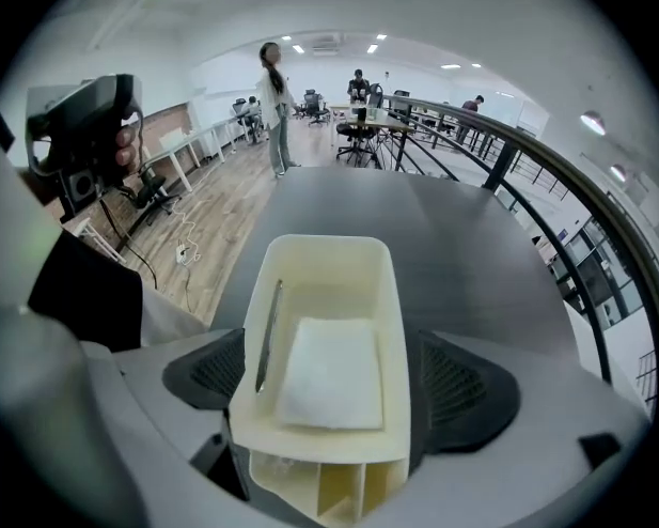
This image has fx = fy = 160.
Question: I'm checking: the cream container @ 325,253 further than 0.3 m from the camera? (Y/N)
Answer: N.

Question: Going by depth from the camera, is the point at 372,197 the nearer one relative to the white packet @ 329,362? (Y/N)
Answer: N.

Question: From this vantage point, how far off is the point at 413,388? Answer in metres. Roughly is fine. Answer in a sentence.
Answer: The range from the camera to the point at 413,388 is 0.17 m.

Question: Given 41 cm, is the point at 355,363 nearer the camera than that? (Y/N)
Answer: Y.

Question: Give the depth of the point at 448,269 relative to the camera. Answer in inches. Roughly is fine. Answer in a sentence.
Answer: In this image, the depth of the point at 448,269 is roughly 11 in.

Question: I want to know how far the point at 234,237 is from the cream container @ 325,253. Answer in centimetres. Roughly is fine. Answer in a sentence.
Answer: Measured point to point, the point at 234,237 and the cream container @ 325,253 are 160 cm apart.

